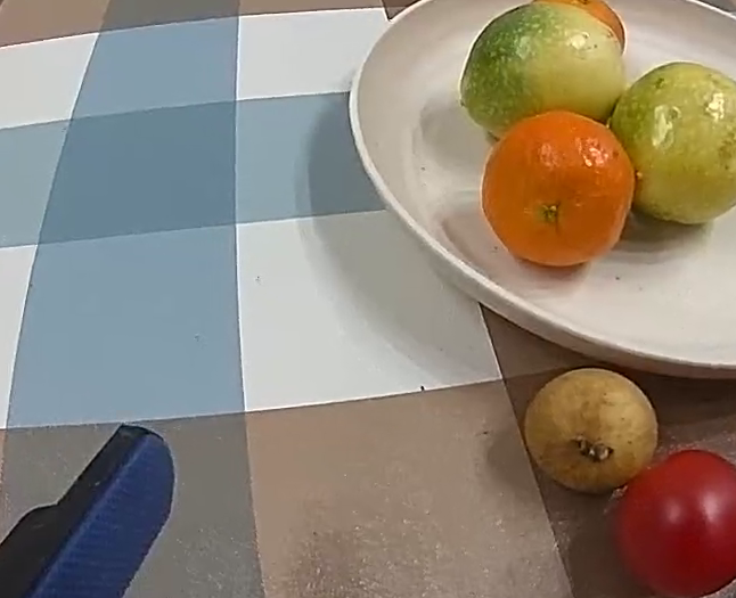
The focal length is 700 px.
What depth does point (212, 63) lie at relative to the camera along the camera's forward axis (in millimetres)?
305

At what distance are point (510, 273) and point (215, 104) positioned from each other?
146mm

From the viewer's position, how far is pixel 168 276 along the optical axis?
0.742 feet

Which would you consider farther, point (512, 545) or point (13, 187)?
point (13, 187)

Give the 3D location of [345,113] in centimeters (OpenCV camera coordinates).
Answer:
(-1.0, -7.6, 28.2)

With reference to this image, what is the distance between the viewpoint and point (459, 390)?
20.2cm

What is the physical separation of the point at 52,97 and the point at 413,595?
0.842 feet

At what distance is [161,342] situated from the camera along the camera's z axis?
0.210 m

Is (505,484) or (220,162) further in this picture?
(220,162)

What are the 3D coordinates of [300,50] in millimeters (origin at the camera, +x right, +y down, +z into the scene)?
(-33, -114, 311)

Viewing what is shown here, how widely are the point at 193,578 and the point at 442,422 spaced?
81 millimetres

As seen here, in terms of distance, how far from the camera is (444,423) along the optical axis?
0.195 m

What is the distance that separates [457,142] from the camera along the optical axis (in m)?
0.264

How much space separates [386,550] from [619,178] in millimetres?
124

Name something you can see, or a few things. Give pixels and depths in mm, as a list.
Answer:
- red tomato (687,523): 144 mm
- tan round fruit (590,432): 162 mm

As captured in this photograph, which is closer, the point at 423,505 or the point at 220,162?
the point at 423,505

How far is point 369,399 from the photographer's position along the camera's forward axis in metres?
0.200

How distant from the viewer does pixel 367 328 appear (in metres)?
0.216
